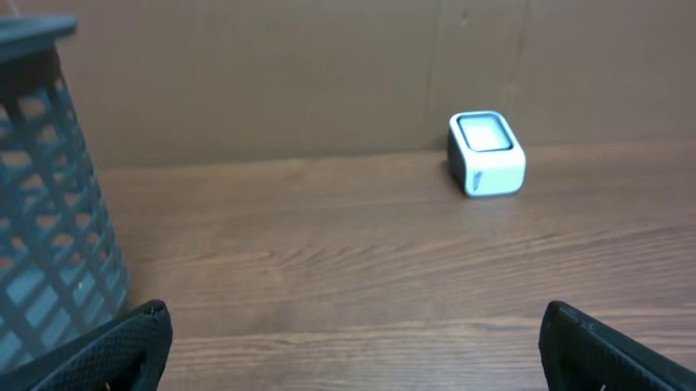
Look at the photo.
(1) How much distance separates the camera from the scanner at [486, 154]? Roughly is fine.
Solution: 52 centimeters
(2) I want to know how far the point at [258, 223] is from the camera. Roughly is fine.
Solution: 50 centimeters
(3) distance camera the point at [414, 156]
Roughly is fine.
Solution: 65 centimeters
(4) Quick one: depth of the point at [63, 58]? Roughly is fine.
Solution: 58 centimeters
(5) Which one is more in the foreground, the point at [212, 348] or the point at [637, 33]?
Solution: The point at [212, 348]
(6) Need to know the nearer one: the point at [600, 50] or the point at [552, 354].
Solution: The point at [552, 354]
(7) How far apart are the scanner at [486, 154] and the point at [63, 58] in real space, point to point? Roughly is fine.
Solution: 69 centimeters
